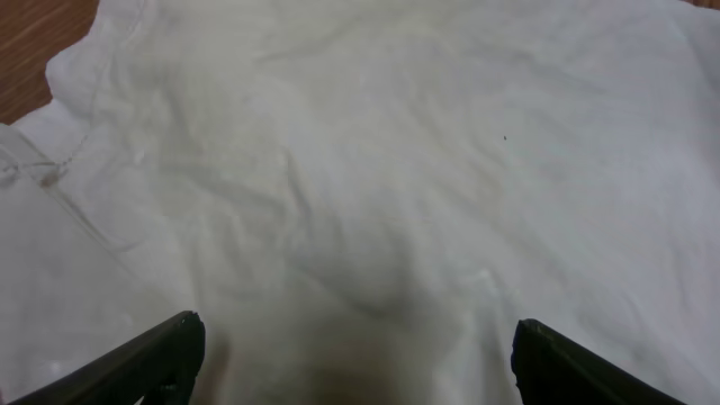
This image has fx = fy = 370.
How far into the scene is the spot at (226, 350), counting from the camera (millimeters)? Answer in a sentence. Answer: The estimated depth of the spot at (226, 350) from the camera is 121 millimeters.
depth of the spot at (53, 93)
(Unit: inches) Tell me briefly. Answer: The spot at (53, 93) sits 6.1 inches from the camera.
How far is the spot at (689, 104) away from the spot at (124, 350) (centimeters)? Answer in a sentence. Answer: The straight-line distance between the spot at (689, 104) and the spot at (124, 350) is 27.8 centimeters.
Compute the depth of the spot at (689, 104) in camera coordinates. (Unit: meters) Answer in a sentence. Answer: From the lens, the spot at (689, 104) is about 0.202 meters away.
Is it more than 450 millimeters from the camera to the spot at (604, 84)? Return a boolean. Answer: False
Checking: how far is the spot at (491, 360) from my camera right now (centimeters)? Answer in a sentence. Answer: The spot at (491, 360) has a depth from the camera of 13.1 centimeters.
